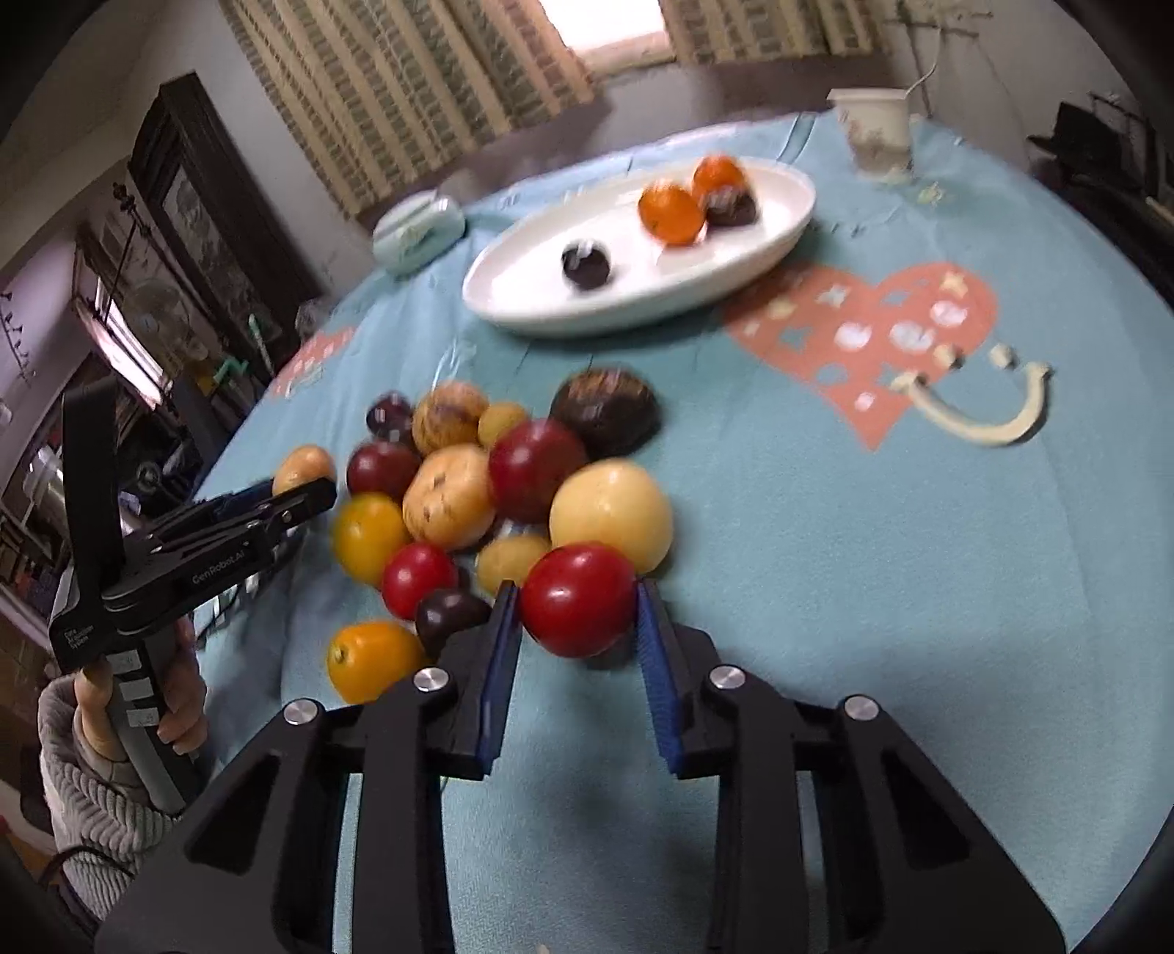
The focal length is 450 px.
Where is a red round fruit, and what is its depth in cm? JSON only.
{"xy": [579, 610], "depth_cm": 10.9}
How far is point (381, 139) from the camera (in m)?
0.893
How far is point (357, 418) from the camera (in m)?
0.315
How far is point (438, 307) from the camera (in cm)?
39.4
